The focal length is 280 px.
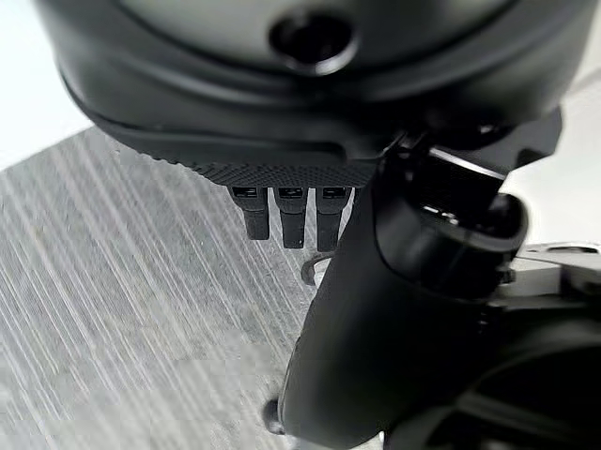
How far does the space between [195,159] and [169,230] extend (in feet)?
1.879

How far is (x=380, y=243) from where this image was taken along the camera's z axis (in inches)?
2.69

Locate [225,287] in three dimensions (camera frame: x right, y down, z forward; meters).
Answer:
(-0.178, 0.103, 0.573)

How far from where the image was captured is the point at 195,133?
2.31 inches

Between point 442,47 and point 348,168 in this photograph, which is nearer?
point 442,47

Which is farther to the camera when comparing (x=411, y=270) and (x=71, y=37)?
(x=411, y=270)

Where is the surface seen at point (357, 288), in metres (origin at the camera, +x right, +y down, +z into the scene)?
(0.012, 0.014, 0.078)

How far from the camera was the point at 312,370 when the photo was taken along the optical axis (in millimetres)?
103

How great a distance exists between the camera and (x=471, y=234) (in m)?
0.061

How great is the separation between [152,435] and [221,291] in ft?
1.026

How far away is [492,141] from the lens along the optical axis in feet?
0.203

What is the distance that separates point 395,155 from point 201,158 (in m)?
0.046

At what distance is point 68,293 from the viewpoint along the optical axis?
1.829 ft

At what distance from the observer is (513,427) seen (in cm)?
7.4

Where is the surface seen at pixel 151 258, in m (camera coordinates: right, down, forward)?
(-0.326, 0.044, 0.571)

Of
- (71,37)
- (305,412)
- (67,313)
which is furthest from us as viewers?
(67,313)

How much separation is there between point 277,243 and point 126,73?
1.767ft

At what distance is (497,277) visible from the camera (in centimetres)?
6.4

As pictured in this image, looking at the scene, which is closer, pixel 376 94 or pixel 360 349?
pixel 376 94

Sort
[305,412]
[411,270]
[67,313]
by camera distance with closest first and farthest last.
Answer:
[411,270]
[305,412]
[67,313]

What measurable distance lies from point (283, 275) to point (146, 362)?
31.4 centimetres

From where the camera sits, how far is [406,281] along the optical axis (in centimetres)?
6.8

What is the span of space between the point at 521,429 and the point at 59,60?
0.131m
